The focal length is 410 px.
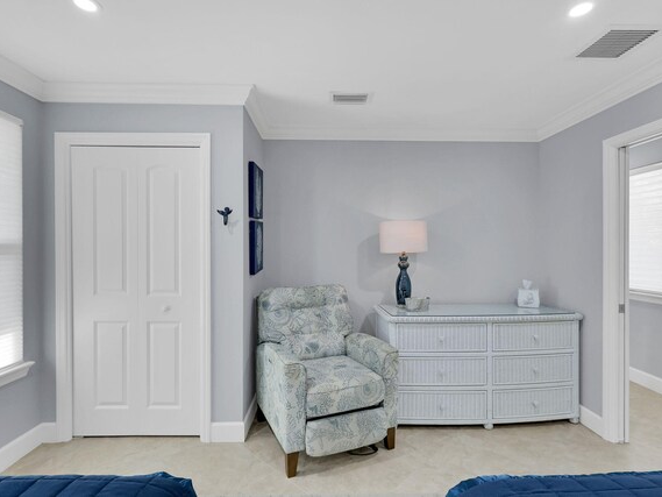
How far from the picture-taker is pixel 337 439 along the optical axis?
2.50 meters

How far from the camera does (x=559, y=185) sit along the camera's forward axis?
138 inches

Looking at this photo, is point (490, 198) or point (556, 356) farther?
point (490, 198)

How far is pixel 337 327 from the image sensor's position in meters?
3.30

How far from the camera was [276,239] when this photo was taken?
148 inches

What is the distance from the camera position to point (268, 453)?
2.73m

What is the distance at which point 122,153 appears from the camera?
2.85 m

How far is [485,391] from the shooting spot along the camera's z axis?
3.13m

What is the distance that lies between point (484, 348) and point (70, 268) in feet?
9.97

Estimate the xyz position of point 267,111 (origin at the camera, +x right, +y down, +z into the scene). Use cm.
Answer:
(-51, -110, 331)

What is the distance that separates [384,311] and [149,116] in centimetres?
227

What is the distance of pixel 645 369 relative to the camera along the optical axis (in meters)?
3.99

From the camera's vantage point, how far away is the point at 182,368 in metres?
2.89

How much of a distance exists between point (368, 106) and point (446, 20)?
1.21 m

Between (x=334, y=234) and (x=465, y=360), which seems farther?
(x=334, y=234)

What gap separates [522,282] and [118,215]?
132 inches

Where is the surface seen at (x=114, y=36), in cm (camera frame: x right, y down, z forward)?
(-112, -110, 214)

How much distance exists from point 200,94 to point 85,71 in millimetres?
688

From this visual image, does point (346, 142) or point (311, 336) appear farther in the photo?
point (346, 142)

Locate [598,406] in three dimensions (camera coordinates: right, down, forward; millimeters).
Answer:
(1962, 1160, 3024)

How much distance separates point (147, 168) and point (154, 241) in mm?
509
